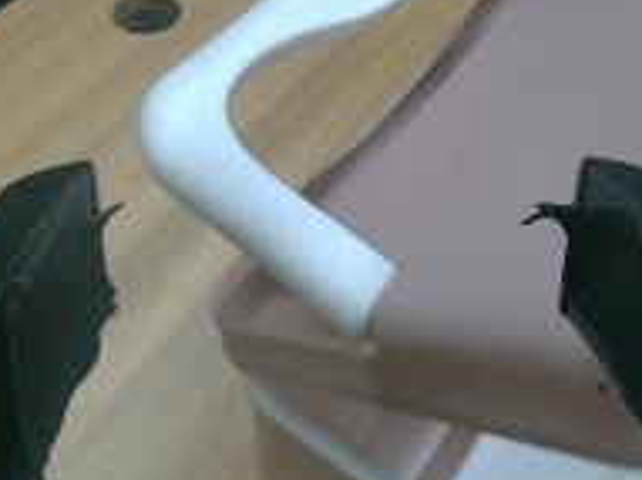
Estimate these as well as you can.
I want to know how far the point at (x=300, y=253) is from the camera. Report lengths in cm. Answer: 15.8 centimeters
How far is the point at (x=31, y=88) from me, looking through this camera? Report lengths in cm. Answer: 46.8 centimeters
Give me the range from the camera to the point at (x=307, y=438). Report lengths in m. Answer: 0.217 meters
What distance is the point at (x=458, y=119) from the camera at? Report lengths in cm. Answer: 20.8 centimeters
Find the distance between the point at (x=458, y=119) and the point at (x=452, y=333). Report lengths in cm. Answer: 8.7 centimeters
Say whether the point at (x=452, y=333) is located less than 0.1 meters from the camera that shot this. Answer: No
